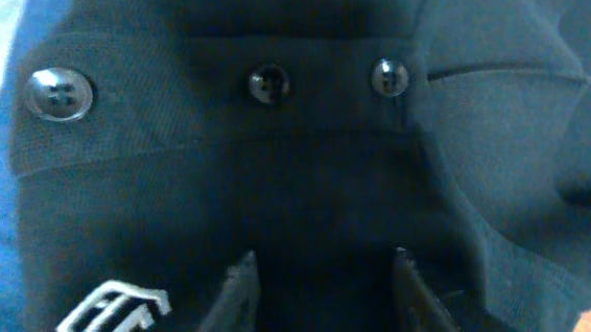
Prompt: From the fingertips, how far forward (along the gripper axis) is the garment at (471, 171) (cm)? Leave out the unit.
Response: 2.9

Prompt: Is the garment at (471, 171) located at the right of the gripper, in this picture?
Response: yes

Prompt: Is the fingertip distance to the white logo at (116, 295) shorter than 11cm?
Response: yes

